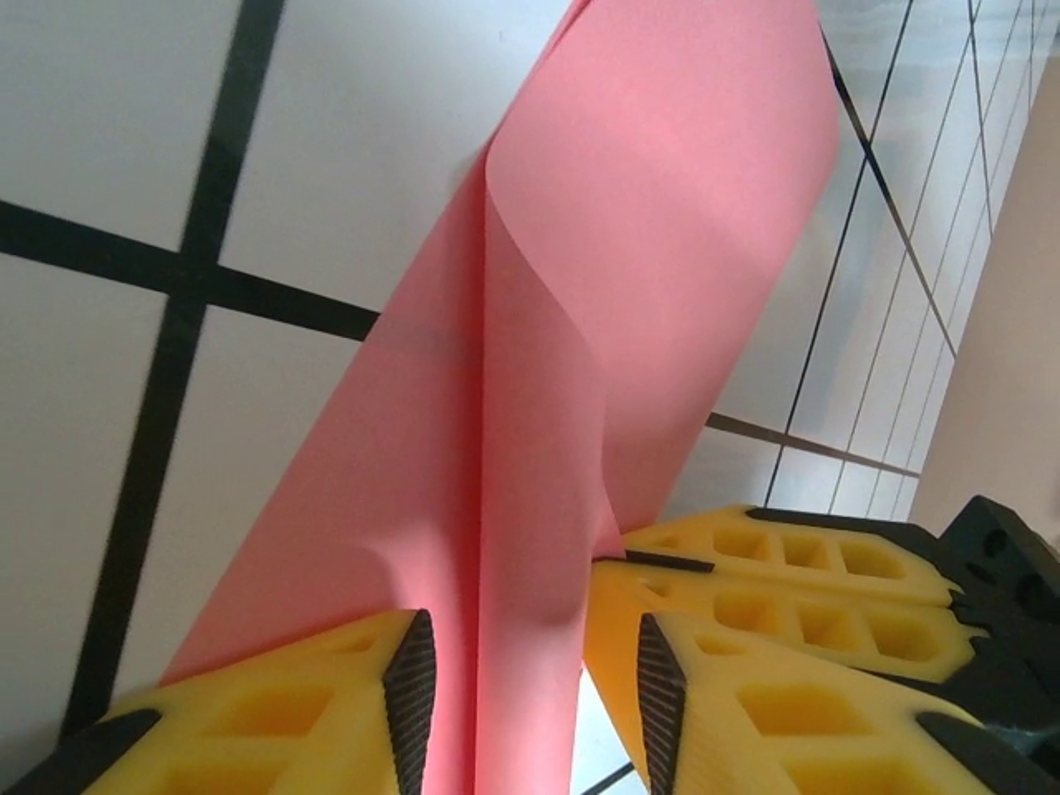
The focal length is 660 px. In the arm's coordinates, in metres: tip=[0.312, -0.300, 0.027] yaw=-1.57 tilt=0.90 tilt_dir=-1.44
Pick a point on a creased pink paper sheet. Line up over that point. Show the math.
Creased pink paper sheet: at (514, 421)
Going straight down, the gripper lands at: (448, 591)
Offset right in the picture ≈ 0.010 m
Offset up in the picture ≈ 0.027 m
Picture right, in the arm's axes = (cos(yaw), sin(yaw)) = (cos(-1.57), sin(-1.57)) = (0.001, -1.000)
Picture up, in the arm's axes = (-sin(yaw), cos(yaw)) = (1.000, 0.001)
Move = offset right × picture right + offset up × picture up = 0.010 × (0.001, -1.000) + 0.027 × (1.000, 0.001) = (0.027, -0.010) m
New position = tip + move = (0.312, -0.300) + (0.027, -0.010) = (0.339, -0.310) m
Length of the move = √(0.027² + (-0.010)²) = 0.029 m
Lined up to begin with (within 0.02 m)? 0.029 ≥ 0.02, so no
